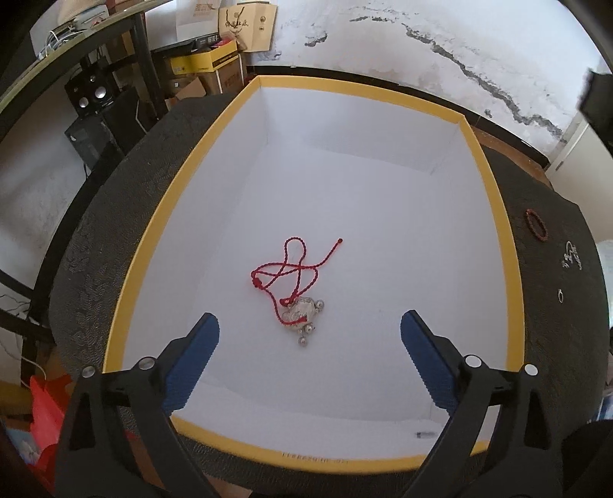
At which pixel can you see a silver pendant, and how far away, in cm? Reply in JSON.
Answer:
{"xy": [300, 315], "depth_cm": 19.7}

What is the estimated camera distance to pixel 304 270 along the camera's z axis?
221 mm

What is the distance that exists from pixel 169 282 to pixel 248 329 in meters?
0.081

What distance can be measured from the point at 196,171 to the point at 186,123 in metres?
0.283

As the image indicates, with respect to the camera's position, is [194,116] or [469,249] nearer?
[469,249]

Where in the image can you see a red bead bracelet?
[535, 225]

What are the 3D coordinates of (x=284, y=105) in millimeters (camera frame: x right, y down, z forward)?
(-27, -169, 241)

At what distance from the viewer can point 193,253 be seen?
0.179 meters

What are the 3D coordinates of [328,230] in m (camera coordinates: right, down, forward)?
(0.022, -0.019, 0.241)

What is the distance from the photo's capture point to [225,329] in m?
0.193

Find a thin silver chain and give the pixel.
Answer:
(571, 259)

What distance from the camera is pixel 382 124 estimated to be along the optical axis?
0.238m

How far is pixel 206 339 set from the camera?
94 millimetres

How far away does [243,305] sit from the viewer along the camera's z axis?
204 millimetres

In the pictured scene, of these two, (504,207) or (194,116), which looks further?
(194,116)

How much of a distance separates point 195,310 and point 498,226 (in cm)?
26.8

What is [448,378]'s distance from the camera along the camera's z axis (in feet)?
0.200

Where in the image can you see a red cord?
(290, 266)

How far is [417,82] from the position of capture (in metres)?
1.093

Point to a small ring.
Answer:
[560, 296]

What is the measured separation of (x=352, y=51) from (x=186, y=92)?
98.7 centimetres

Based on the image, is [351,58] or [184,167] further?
[351,58]
